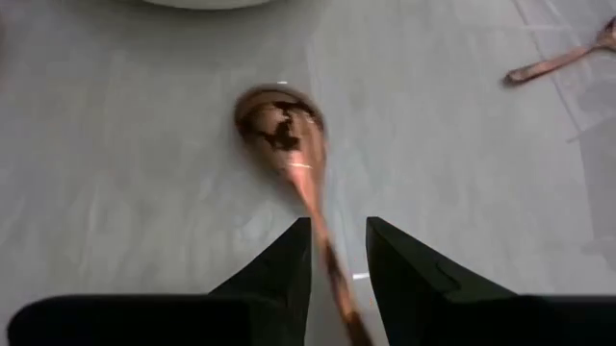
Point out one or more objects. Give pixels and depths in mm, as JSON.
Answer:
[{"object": "copper spoon", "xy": [278, 125], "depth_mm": 149}]

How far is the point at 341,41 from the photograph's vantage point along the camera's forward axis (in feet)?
0.622

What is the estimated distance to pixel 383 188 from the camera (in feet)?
0.510

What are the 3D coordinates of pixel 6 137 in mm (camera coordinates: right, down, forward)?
(-130, -16, 132)

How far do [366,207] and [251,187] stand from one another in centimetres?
5.5

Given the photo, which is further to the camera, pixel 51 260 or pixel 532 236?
pixel 532 236

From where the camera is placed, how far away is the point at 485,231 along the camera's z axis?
0.514 feet

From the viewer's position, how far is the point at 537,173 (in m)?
0.177

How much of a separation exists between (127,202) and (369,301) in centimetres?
11.1

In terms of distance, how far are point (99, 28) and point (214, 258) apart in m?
0.136

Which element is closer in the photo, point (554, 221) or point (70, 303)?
point (70, 303)

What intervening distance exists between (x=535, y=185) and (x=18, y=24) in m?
0.285

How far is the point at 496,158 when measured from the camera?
176 mm

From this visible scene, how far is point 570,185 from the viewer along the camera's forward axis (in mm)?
179

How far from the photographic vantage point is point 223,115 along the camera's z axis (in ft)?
0.509

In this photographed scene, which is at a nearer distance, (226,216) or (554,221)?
(226,216)

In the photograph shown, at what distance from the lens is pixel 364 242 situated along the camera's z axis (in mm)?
143

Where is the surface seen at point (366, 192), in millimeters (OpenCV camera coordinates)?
(28, 9, 153)
